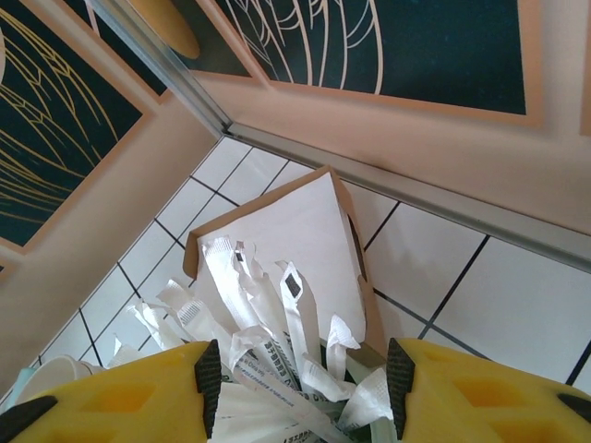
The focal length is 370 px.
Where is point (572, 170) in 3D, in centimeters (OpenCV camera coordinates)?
(19.7, -3.9, 25.7)

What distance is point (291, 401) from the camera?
0.136 metres

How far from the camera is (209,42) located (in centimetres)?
48.8

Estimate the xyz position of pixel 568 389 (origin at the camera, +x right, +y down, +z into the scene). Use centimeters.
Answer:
(4.9, 2.9, 6.4)

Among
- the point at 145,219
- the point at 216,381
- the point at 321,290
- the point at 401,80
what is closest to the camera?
the point at 216,381

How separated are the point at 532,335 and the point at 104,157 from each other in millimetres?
668

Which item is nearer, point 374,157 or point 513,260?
point 513,260

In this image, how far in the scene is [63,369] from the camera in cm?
30.3

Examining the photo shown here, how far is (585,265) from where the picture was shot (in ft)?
0.928

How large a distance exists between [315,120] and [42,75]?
1.405 feet

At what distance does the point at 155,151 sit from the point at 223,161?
0.156 meters

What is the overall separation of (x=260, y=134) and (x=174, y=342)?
1.663 ft

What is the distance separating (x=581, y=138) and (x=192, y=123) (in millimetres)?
639

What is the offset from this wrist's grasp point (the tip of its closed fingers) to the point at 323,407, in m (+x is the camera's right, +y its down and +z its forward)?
(0.009, 0.036, 0.048)

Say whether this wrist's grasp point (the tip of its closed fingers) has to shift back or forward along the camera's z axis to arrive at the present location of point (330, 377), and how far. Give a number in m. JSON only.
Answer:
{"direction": "forward", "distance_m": 0.042}

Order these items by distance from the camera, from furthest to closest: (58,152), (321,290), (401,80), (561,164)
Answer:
(58,152), (321,290), (401,80), (561,164)

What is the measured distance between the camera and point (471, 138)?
0.988ft

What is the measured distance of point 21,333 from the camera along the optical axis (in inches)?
25.82

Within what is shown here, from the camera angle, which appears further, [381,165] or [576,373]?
[381,165]

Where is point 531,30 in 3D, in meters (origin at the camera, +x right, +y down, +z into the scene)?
(0.128, -0.106, 0.196)

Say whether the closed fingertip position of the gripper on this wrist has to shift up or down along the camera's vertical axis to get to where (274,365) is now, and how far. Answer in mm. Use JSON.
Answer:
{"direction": "down", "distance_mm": 20}

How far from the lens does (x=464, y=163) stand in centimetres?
33.4

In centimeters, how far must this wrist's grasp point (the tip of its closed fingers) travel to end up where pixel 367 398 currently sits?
3.8

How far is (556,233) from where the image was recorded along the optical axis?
30.6 centimetres

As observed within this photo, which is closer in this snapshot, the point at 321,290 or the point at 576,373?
the point at 576,373

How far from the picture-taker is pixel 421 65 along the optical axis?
270 millimetres

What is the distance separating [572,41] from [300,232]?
0.871 feet
